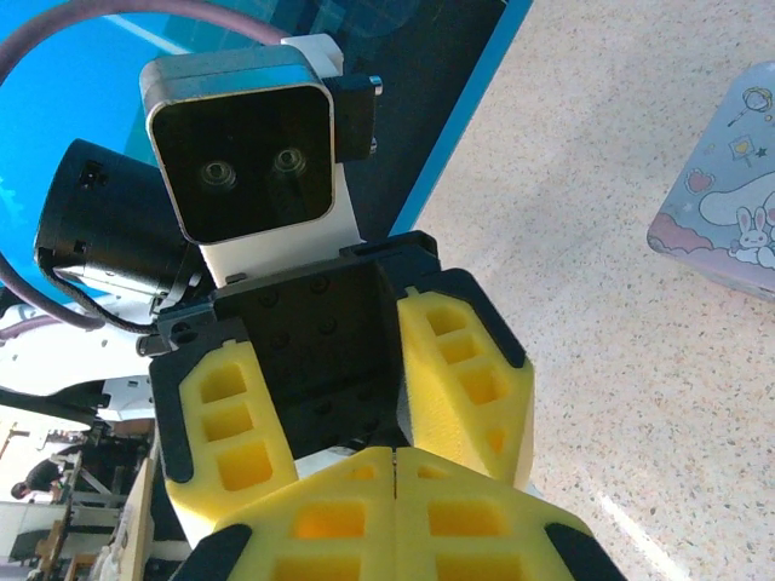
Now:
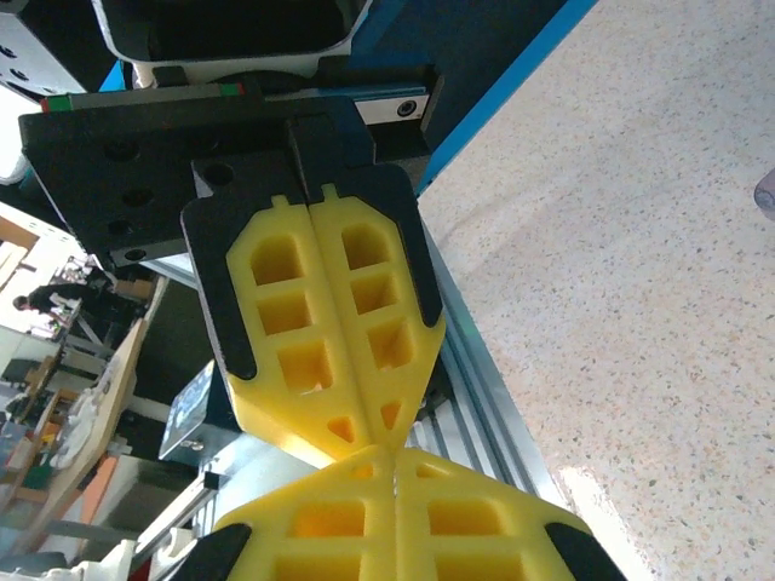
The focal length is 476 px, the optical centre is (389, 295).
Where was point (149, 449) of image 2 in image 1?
out of view
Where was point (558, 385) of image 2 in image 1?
[549, 436]
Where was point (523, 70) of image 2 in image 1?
[444, 153]
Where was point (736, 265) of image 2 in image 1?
[662, 293]
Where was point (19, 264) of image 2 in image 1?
[11, 432]
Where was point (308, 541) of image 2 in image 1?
on the gripper
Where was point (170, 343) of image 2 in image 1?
hidden
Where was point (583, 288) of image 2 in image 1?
[545, 341]
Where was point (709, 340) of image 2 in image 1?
[660, 366]
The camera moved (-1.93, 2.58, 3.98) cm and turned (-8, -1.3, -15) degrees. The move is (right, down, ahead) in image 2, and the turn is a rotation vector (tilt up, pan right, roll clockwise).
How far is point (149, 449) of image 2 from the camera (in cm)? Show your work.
Match in image 1: out of view, so can't triangulate
Depth by eye ≈ 198.2 cm
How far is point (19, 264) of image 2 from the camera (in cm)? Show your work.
Match in image 1: (11, 432)
Lens distortion: small
Corrected for the turn = (11, 432) rotated by (8, 1.3, 15) degrees = (21, 265)
Shift in x = 21 − 19 = 2 px, too small to triangulate
Depth by eye ≈ 395.6 cm
